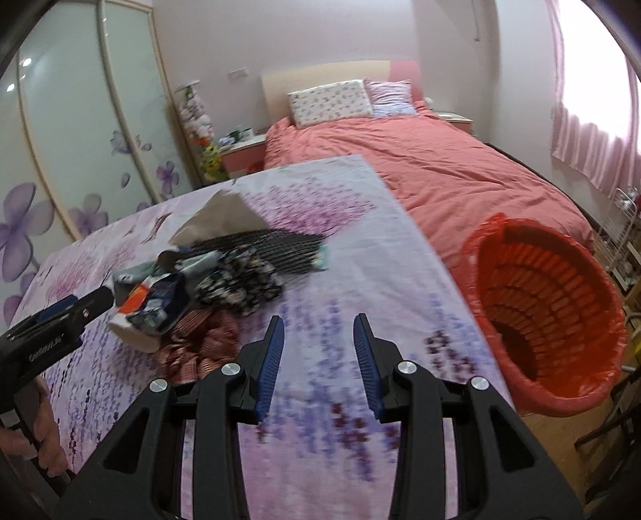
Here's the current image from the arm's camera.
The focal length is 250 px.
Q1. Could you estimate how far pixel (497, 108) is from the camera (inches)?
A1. 75.7

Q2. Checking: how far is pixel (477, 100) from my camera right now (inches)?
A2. 77.3

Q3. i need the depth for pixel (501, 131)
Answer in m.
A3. 2.034

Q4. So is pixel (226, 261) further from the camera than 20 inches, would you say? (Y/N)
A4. N

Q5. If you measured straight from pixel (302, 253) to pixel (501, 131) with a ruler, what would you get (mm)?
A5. 3185

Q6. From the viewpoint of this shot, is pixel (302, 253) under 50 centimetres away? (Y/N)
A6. Y

